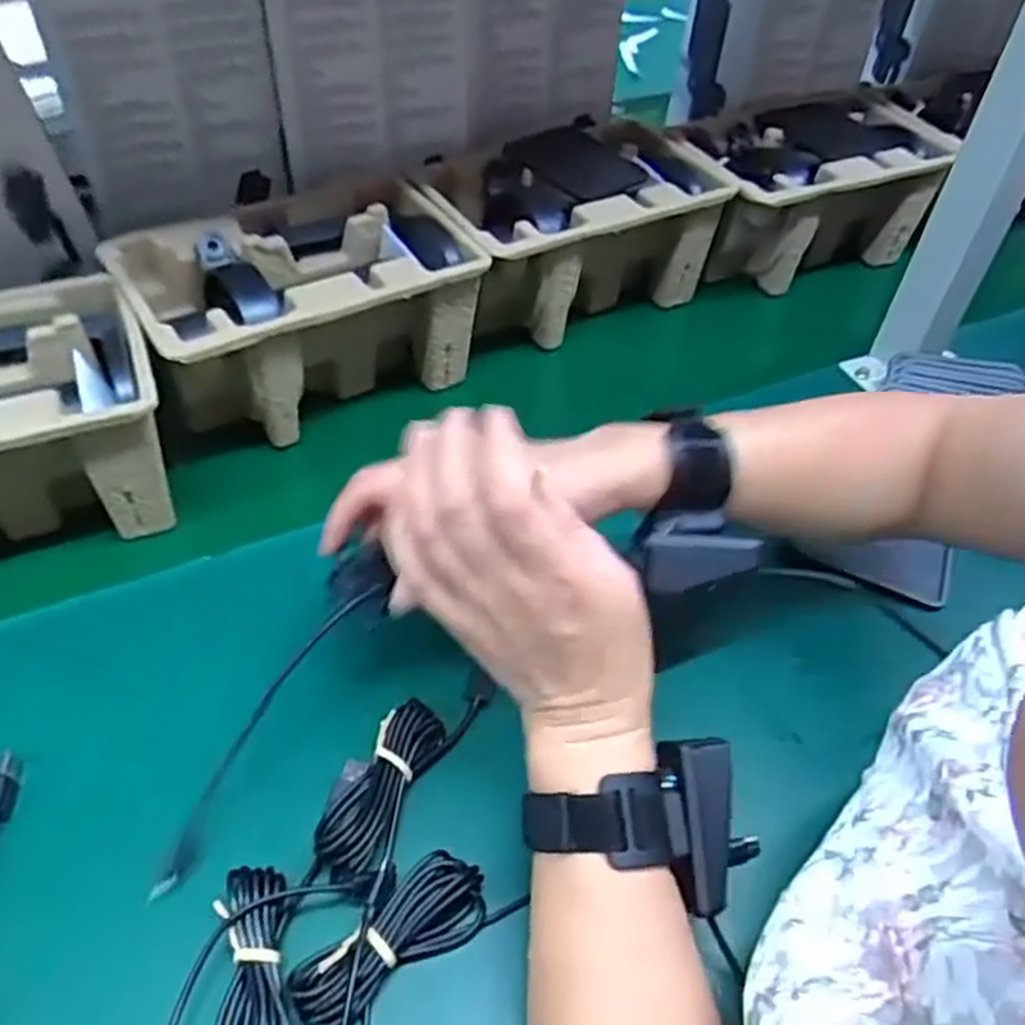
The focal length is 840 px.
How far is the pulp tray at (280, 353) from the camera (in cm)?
59.0
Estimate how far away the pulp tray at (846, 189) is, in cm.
73.8
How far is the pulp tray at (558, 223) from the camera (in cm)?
67.7
